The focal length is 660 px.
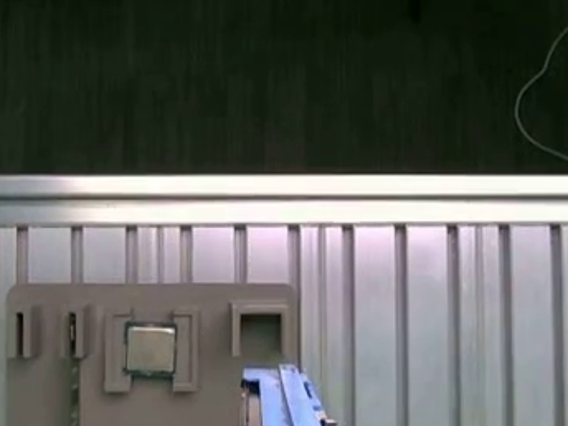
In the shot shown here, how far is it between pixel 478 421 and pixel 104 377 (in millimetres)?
275

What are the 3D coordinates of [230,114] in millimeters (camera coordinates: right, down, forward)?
(-108, -195, 1304)

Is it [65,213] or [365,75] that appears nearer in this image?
[65,213]

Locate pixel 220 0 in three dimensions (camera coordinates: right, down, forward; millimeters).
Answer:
(-129, -425, 1317)

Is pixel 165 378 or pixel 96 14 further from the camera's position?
pixel 96 14

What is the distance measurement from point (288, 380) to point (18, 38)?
1250 mm

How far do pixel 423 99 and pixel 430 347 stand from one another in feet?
3.059

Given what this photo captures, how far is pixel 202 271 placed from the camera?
1.550 feet

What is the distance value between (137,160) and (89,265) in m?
0.843

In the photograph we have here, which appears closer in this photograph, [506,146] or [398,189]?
[398,189]

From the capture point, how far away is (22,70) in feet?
4.180

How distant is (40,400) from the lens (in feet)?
1.472

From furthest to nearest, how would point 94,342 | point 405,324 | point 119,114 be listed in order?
point 119,114 → point 405,324 → point 94,342

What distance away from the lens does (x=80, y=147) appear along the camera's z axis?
1274 millimetres

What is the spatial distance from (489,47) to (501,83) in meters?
0.078

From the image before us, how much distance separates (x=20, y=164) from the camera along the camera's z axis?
126.2 cm

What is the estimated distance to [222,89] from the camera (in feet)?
4.284

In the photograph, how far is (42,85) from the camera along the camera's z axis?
1.275 m

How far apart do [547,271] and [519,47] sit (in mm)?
993

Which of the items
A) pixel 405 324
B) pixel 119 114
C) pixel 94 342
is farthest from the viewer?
pixel 119 114

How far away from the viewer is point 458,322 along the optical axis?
49.0 centimetres

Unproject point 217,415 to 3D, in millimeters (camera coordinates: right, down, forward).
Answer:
(-48, 144, 459)

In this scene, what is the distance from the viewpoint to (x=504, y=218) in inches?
19.57
